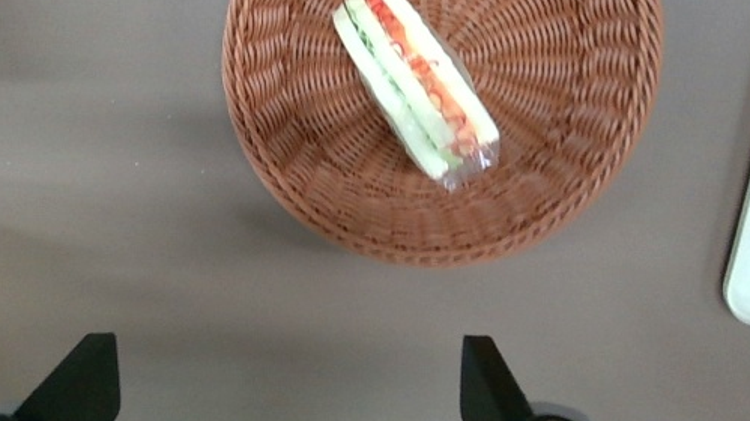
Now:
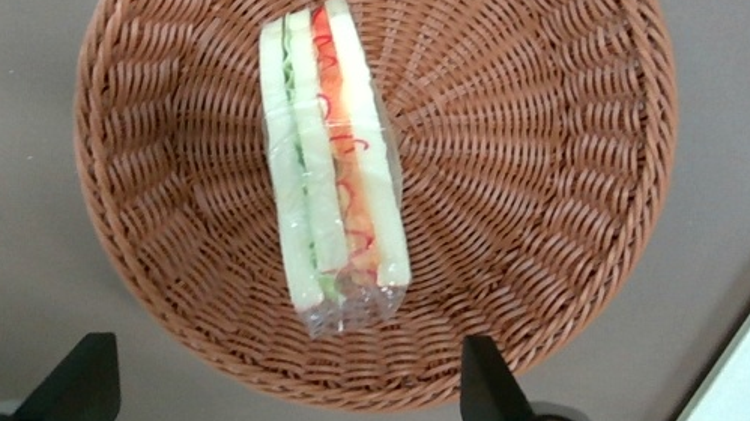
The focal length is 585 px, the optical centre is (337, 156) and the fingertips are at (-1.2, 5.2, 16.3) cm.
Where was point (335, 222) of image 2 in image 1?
[437, 117]
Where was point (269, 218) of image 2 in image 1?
[384, 147]
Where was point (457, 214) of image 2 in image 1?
[517, 93]
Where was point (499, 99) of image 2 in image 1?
out of view
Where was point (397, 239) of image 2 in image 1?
[482, 113]
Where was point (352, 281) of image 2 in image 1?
[463, 149]
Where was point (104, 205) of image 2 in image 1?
[273, 175]
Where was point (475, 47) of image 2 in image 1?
out of view
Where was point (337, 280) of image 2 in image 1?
[452, 151]
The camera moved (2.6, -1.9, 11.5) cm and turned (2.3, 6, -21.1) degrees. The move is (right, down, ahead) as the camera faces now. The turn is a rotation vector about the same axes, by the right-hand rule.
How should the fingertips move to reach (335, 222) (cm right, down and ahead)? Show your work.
In image 1: (437, 117)
Lens distortion: small
With the camera's turn undone = (437, 117) rotated by (-2.3, -6, 21.1) degrees = (379, 167)
Disparity in y = 167 − 222 = -55 px
Pixels from centre = 167 − 156 = 11 px
Depth = (focal length × move down − pixels from centre × move ahead) ÷ disparity = (585 × (-1.9) − 11 × 11.5) ÷ (-55) = (-1111.5 − 126.5) ÷ (-55) = -1238 ÷ (-55) = 22.5 cm
Right of the camera = (x − centre x) × depth ÷ focal length = (335 − 337) × 22.5 ÷ 585 = -0.1 cm
Down from the camera = (y − centre y) × depth ÷ focal length = (222 − 156) × 22.5 ÷ 585 = 2.5 cm
Offset = (right, down, depth) − fingertips = (-0.1, 2.5, 22.5) − (-1.2, 5.2, 16.3) = (1.1, -2.7, 6.2) cm
Between the fingers? no
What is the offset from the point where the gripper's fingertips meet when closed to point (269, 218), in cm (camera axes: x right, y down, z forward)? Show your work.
In image 1: (384, 147)
Lens distortion: small
With the camera's turn undone = (384, 147) rotated by (-2.3, -6, 21.1) degrees = (320, 176)
Disparity in x = 320 − 269 = 51 px
Pixels from centre = 320 − 337 = -17 px
Depth = (focal length × move right − pixels from centre × move ahead) ÷ disparity = (585 × 2.6 − (-17) × 11.5) ÷ 51 = (1521 − (-195.5)) ÷ 51 = 1716.5 ÷ 51 = 33.7 cm
Right of the camera = (x − centre x) × depth ÷ focal length = (269 − 337) × 33.7 ÷ 585 = -3.9 cm
Down from the camera = (y − centre y) × depth ÷ focal length = (218 − 156) × 33.7 ÷ 585 = 3.6 cm
Offset = (right, down, depth) − fingertips = (-3.9, 3.6, 33.7) − (-1.2, 5.2, 16.3) = (-2.7, -1.6, 17.4) cm
Between the fingers? no
